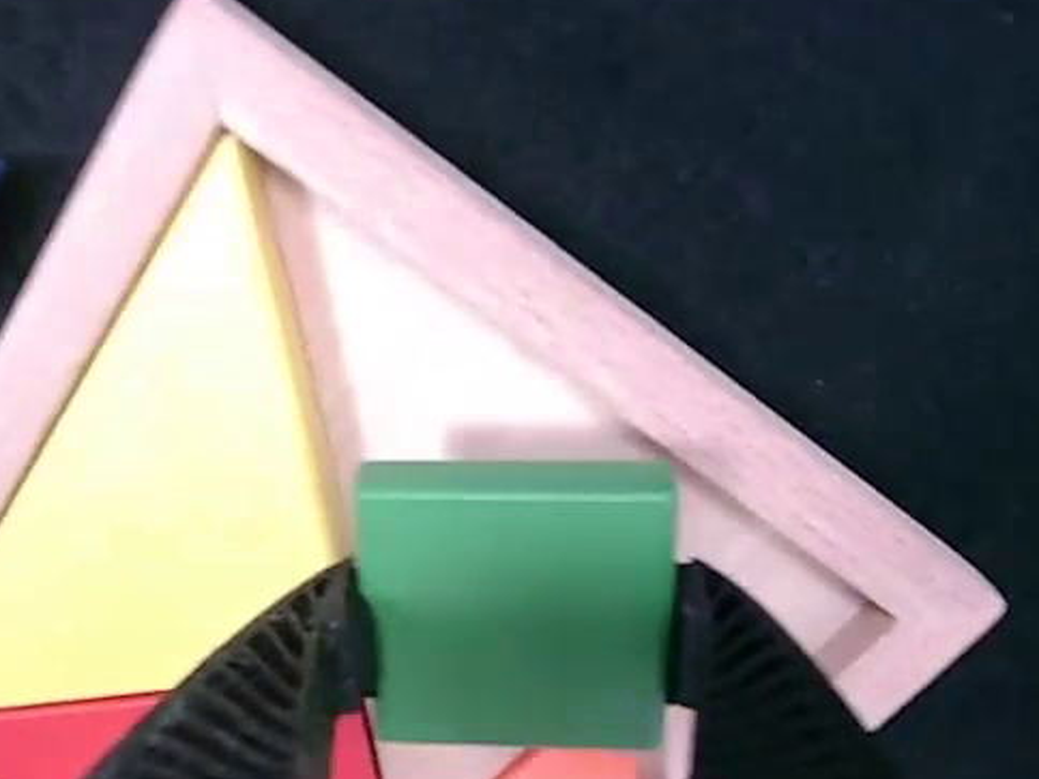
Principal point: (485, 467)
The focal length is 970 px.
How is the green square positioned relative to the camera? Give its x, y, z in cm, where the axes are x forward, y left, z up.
(11.5, -0.3, -1.2)
